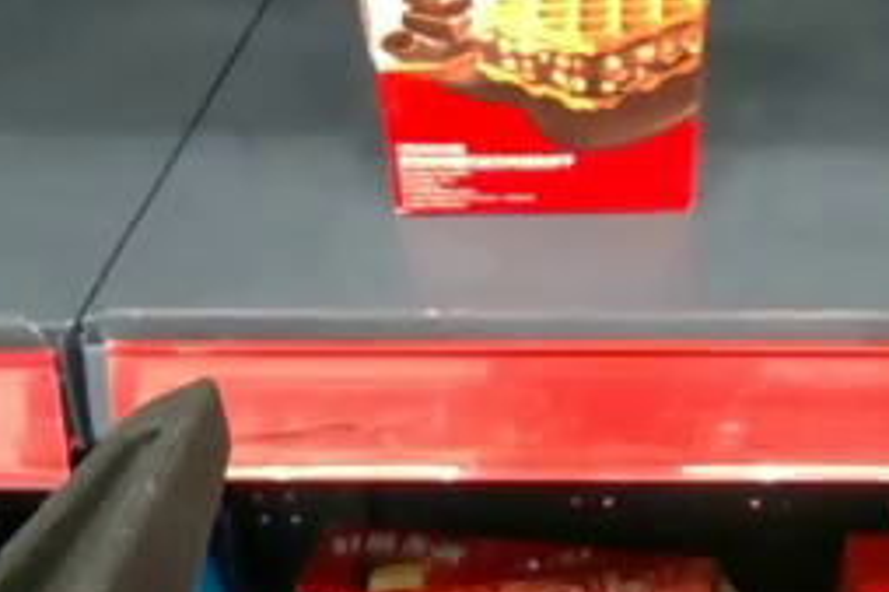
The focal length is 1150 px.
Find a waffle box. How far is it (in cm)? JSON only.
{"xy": [530, 5], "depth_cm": 32.1}
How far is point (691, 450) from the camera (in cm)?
31.9
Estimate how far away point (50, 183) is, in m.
0.389
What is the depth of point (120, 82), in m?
0.447
